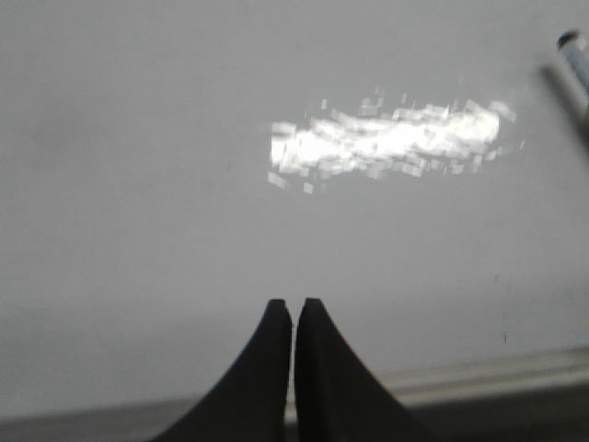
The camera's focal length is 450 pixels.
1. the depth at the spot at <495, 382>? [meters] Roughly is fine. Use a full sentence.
From where the picture was taken, the spot at <495, 382> is about 0.22 m away.
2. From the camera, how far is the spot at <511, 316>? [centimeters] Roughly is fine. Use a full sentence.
The spot at <511, 316> is at a depth of 23 cm.
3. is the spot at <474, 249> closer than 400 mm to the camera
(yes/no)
Yes
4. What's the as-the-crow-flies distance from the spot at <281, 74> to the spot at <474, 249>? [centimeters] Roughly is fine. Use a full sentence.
Going straight from the spot at <281, 74> to the spot at <474, 249> covers 15 cm.
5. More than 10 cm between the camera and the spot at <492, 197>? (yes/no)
Yes
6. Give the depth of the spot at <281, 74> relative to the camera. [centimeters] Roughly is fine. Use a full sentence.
The spot at <281, 74> is at a depth of 27 cm.
